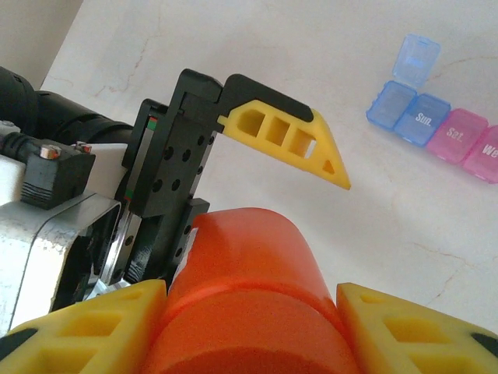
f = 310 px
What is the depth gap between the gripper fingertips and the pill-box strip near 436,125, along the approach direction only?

17.4 centimetres.

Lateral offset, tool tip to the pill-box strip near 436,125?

Right: 14.9 centimetres.

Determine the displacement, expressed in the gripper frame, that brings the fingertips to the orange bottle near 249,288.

Left: 0.1 centimetres, up: 1.8 centimetres, back: 1.5 centimetres.

